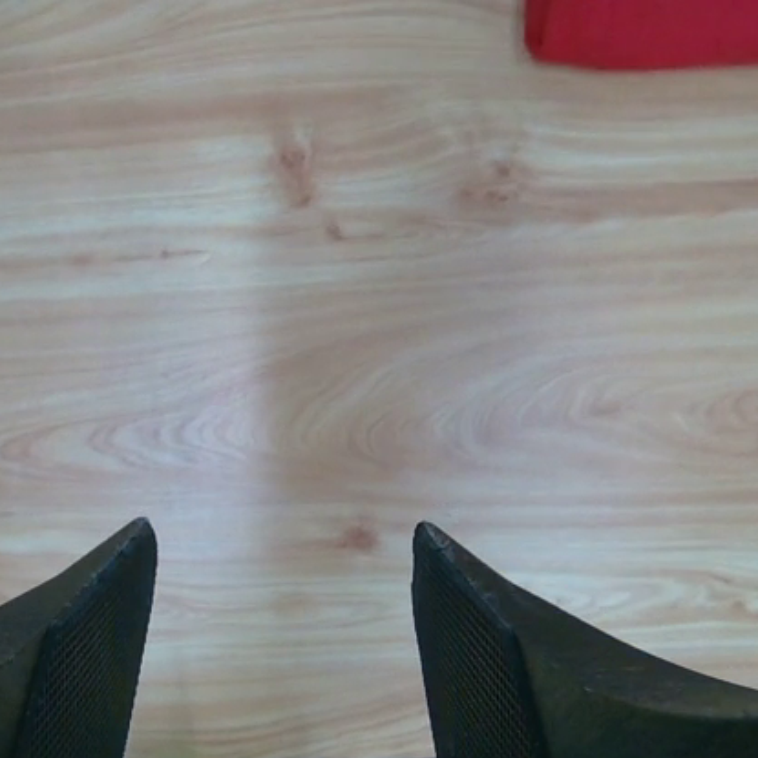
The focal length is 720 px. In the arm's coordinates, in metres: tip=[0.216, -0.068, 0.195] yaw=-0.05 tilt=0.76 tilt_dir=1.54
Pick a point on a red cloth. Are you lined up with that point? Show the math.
Red cloth: at (610, 35)
Where the gripper would land if lowered straight down: (294, 446)
Gap right in the picture ≈ 0.133 m
Gap up in the picture ≈ 0.179 m
Picture right, in the arm's axes = (cos(yaw), sin(yaw)) = (cos(-0.05), sin(-0.05)) = (0.999, -0.050)
Picture up, in the arm's axes = (-sin(yaw), cos(yaw)) = (0.050, 0.999)
Move = gap right · picture right + gap up · picture up = 0.133 · (0.999, -0.050) + 0.179 · (0.050, 0.999) = (0.142, 0.172) m
Goal = tip + move = (0.216, -0.068) + (0.142, 0.172) = (0.358, 0.104) m
Distance to move = √(0.142² + 0.172²) = 0.223 m
Lined up (within 0.02 m)? 0.223 ≥ 0.02, so no
